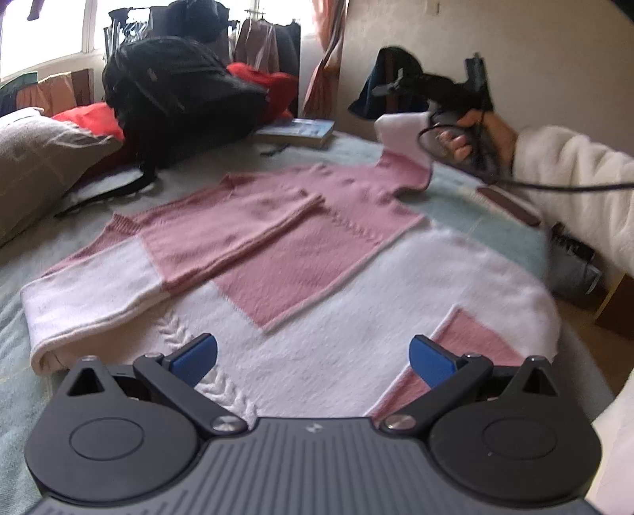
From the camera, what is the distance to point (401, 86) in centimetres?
33.9

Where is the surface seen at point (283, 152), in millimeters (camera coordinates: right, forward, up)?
(-73, 632, 262)

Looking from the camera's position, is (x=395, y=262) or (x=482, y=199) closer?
(x=395, y=262)

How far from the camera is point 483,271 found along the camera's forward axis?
303 mm

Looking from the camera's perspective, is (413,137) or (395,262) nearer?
(395,262)

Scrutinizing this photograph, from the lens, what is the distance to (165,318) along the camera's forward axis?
0.21 m

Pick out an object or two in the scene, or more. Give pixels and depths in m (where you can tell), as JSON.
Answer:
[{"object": "black backpack", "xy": [178, 91], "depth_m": 0.456}, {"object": "pale green bedspread", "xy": [476, 206], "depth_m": 0.490}, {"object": "grey pillow", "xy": [44, 159]}, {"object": "blue book", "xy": [295, 133], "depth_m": 0.717}]

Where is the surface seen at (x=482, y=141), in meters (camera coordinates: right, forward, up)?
(0.222, 0.322, 0.168)

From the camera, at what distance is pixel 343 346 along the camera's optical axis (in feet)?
0.69

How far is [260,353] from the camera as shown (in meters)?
0.20

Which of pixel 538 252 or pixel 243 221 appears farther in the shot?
pixel 538 252

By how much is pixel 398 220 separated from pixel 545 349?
237mm

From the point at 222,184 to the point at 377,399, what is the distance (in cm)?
38.2

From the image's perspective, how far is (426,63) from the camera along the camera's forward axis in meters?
1.32

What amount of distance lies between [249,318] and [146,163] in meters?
0.48

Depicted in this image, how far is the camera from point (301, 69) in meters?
1.92

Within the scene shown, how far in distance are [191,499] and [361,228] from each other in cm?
32.8

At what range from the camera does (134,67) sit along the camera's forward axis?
0.42 m
